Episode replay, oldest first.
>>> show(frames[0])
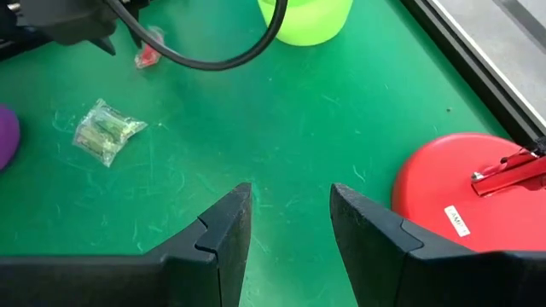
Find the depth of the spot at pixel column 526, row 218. 23.6 centimetres
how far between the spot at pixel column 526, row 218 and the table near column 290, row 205 20.7 centimetres
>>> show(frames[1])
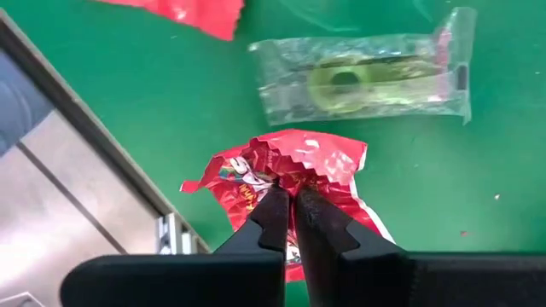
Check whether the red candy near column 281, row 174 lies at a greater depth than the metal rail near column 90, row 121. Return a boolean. False
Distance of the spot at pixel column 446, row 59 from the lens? 9.6 centimetres
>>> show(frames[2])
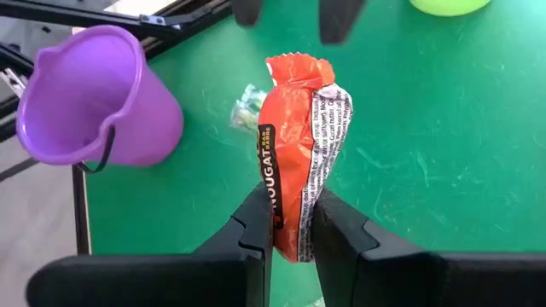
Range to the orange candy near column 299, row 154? 8.3 centimetres
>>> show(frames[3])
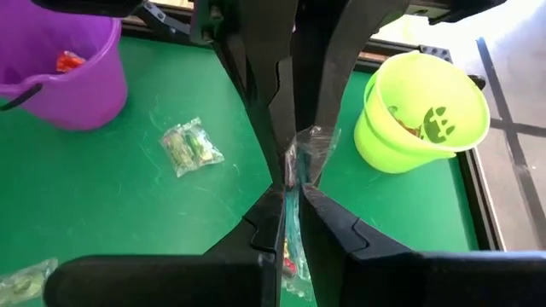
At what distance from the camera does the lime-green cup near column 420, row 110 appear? 43.0 centimetres
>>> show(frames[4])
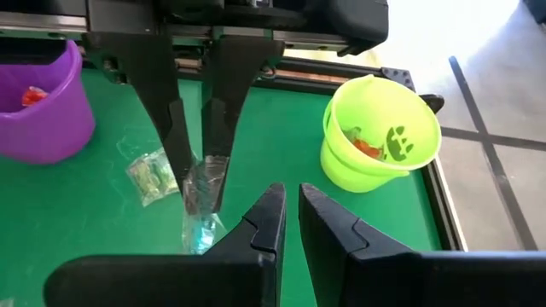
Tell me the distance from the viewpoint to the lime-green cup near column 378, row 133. 45.4 centimetres
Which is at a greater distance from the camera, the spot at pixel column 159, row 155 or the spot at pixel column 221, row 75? The spot at pixel column 159, row 155
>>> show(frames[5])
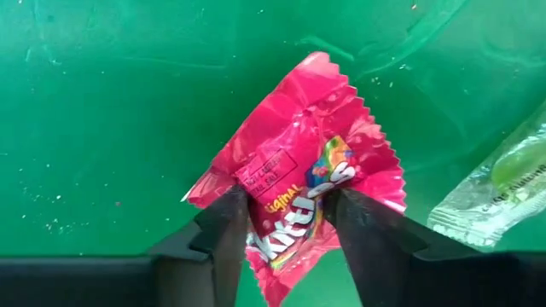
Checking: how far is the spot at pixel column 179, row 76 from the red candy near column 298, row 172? 6.5 centimetres
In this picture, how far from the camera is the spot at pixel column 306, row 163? 9.6 centimetres
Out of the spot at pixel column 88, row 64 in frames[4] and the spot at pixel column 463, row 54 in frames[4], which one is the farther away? The spot at pixel column 463, row 54 in frames[4]
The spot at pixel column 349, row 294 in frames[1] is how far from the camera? 5.3 centimetres
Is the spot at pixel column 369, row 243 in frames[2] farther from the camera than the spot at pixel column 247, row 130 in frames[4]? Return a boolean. False
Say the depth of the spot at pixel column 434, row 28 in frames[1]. 9.4 centimetres
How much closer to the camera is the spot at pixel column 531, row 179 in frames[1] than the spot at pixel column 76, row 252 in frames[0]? 19.0 centimetres
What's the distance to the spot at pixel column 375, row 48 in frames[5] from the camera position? 11.7 centimetres
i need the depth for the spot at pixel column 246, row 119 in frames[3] 42.5 centimetres
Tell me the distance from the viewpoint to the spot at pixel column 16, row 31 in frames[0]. 38.6 centimetres
